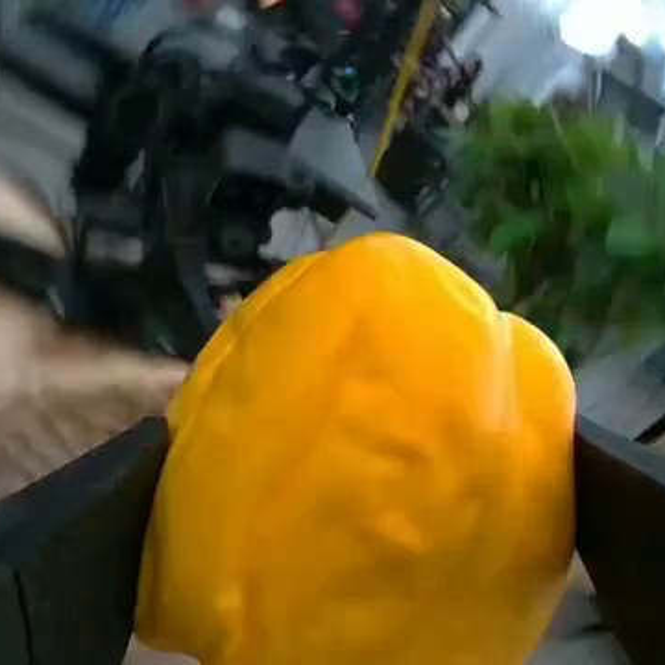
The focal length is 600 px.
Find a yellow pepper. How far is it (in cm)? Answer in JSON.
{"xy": [362, 453], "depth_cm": 8.4}
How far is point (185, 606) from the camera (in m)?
0.08
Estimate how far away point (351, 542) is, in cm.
8.3
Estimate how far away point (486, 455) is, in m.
0.09
